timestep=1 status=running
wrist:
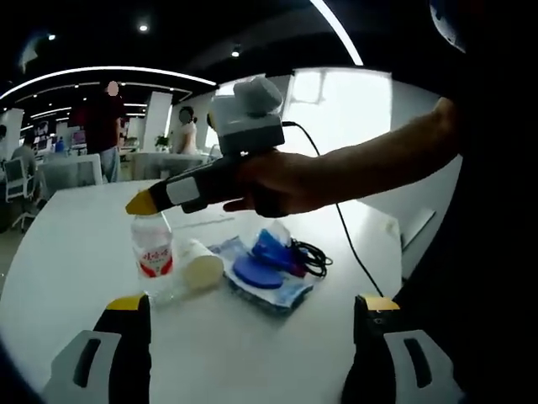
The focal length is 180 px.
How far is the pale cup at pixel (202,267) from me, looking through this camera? The pale cup at pixel (202,267) sits about 0.263 meters away.
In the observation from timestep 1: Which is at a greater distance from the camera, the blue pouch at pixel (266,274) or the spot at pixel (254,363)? It's the blue pouch at pixel (266,274).
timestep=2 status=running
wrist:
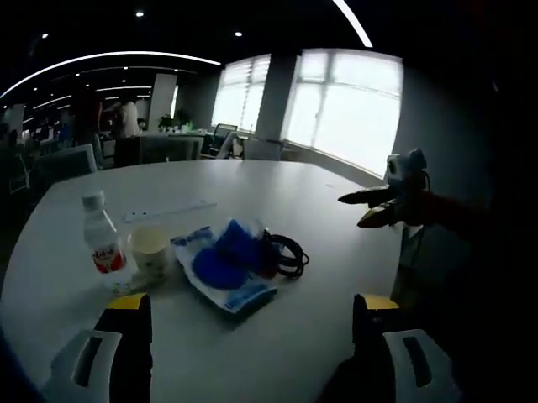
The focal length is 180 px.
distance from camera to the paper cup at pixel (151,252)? It's 0.227 meters away.
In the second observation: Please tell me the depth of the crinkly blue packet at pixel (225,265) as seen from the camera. It's about 0.331 meters away.
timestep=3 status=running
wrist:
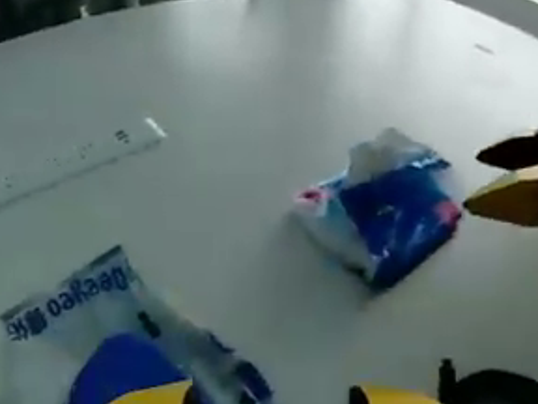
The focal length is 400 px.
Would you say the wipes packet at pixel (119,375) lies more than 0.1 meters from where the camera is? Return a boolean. true
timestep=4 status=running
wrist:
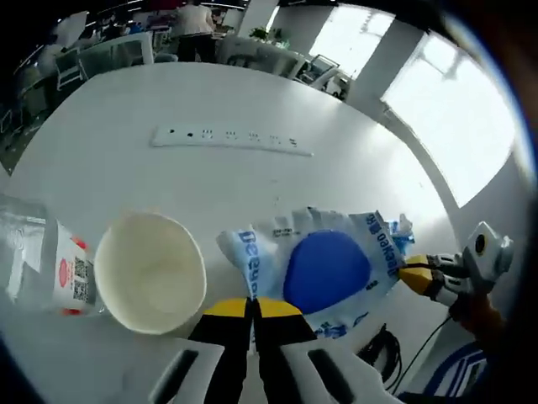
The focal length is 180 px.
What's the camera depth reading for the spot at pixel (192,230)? Roughly 0.191 meters from the viewpoint.
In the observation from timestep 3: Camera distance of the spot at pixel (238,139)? The depth is 0.407 meters.
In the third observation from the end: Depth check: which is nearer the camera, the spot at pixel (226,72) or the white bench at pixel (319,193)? It's the white bench at pixel (319,193).
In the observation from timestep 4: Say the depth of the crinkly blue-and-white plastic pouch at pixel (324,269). 0.153 meters from the camera.
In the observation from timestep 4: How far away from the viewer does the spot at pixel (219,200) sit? About 0.218 meters from the camera.
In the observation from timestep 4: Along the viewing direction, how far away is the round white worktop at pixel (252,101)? 0.366 meters, roughly.
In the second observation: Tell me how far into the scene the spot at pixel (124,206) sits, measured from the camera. I'd estimate 0.437 meters.
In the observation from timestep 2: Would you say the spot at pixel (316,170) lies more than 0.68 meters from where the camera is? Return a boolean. true
